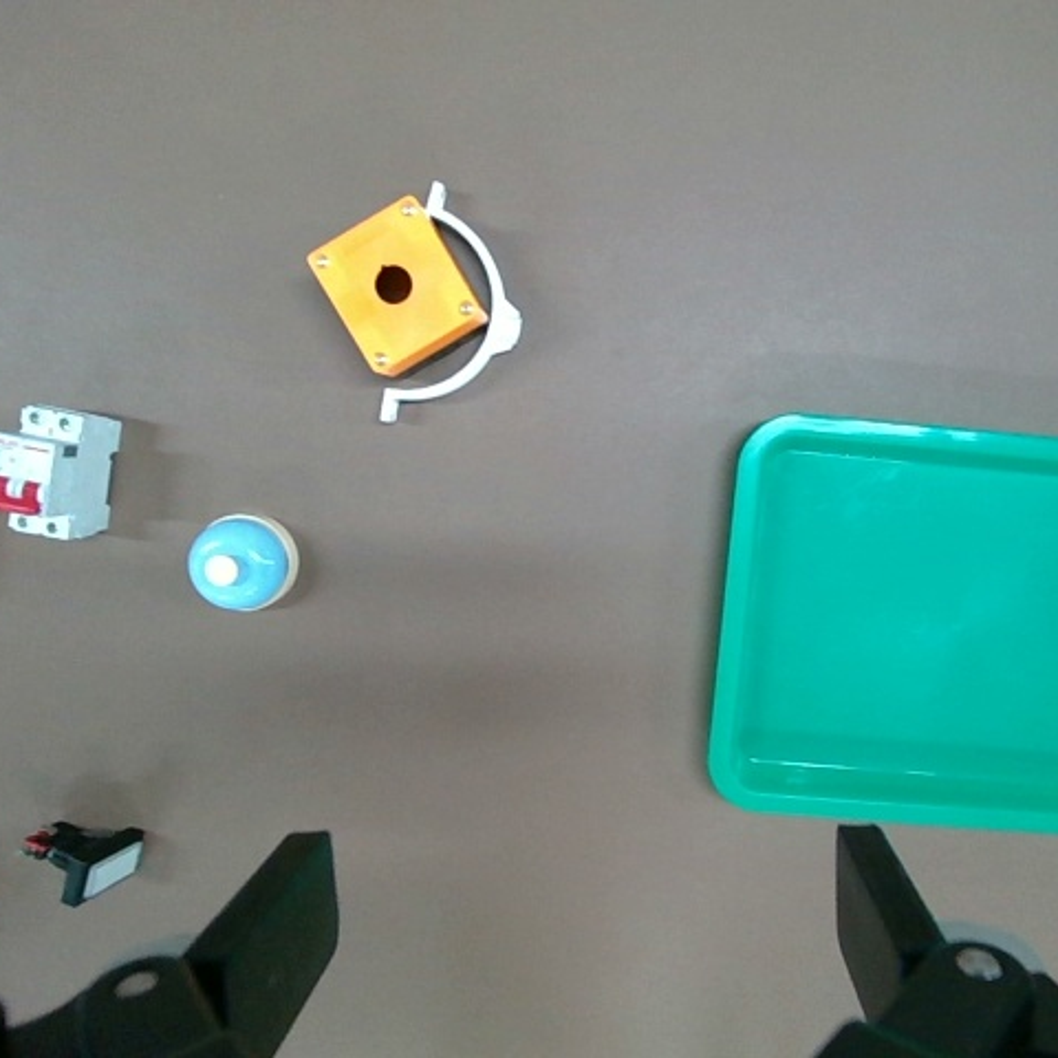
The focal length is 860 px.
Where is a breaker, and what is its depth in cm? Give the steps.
Position in the image: (51, 468)
Opposite edges: (40, 534), (61, 408)
Size in pixels = sqrt((61 - 40)^2 + (534 - 408)^2) = 128 px
Real size ≈ 7.7 cm
Distance = focal length * real size / size in pixels = 860 * 7.7 / 128 = 51.7 cm
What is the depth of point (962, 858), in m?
0.601
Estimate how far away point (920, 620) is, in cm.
57.7
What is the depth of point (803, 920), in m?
0.604
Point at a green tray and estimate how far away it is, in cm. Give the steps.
Position in the image: (973, 629)
Opposite edges: (957, 824), (994, 432)
Size in pixels = sqrt((994 - 957)^2 + (824 - 432)^2) = 394 px
Real size ≈ 26.2 cm
Distance = focal length * real size / size in pixels = 860 * 26.2 / 394 = 57.2 cm
